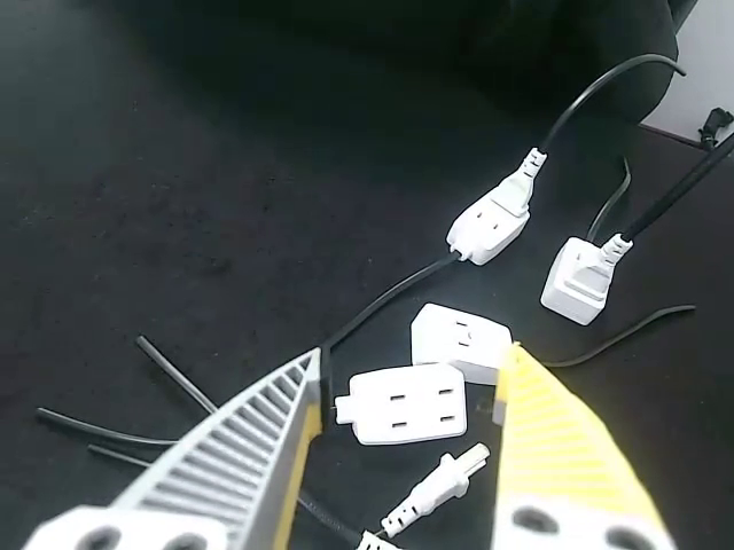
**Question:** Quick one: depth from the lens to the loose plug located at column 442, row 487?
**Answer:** It's roughly 0.211 meters from the lens.

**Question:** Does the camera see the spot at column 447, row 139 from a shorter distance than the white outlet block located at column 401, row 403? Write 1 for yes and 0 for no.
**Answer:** 0

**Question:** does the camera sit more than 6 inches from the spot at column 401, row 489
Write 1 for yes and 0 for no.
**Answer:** 1

